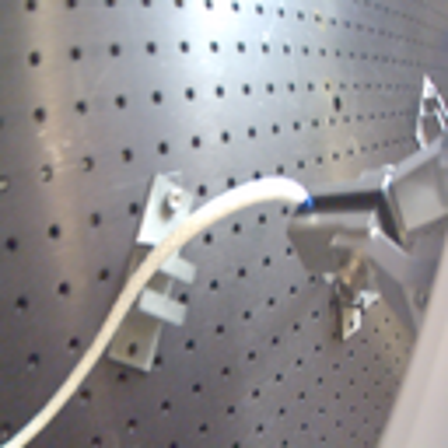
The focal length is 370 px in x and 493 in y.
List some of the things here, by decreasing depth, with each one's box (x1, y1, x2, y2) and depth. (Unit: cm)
1. metal bracket: [416, 74, 448, 150]; 45.6 cm
2. metal bracket: [336, 290, 378, 340]; 33.7 cm
3. metal bracket: [108, 175, 196, 371]; 22.0 cm

